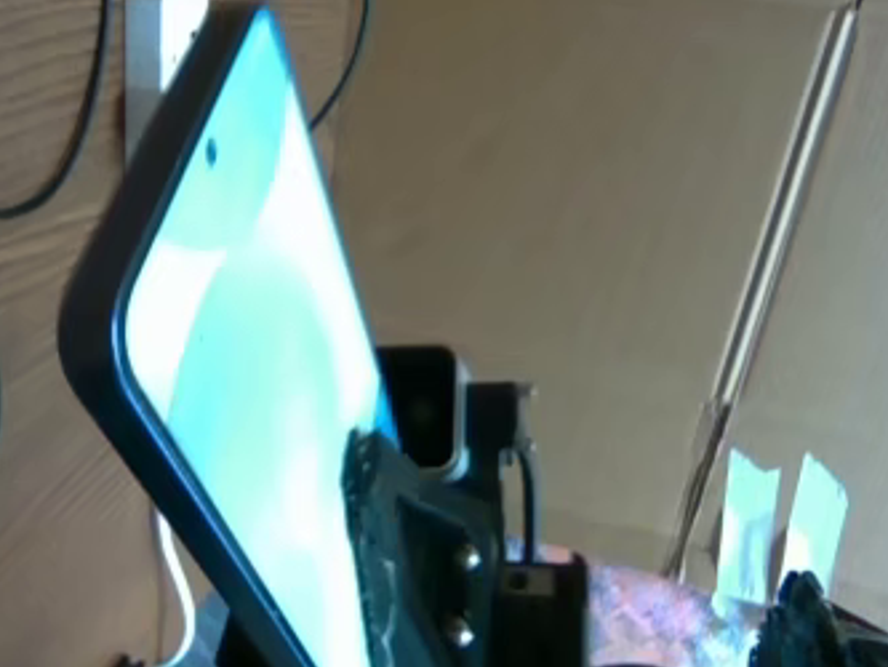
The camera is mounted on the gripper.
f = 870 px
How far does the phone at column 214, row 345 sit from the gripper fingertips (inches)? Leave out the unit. 1.6
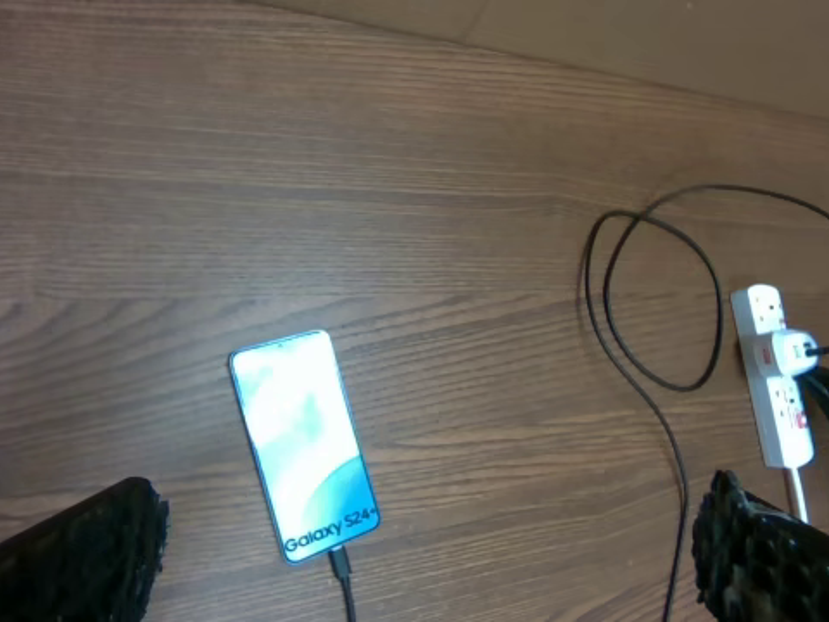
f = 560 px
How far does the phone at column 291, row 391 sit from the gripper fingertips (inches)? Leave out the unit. 13.4
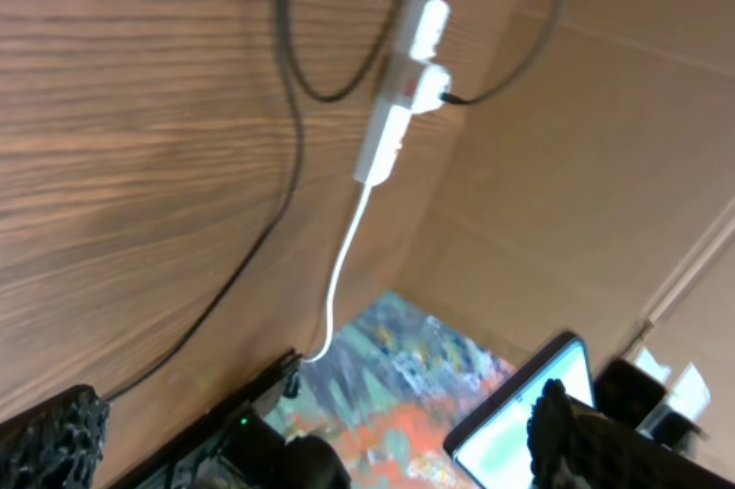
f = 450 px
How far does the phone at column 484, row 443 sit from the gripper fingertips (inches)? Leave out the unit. 5.2
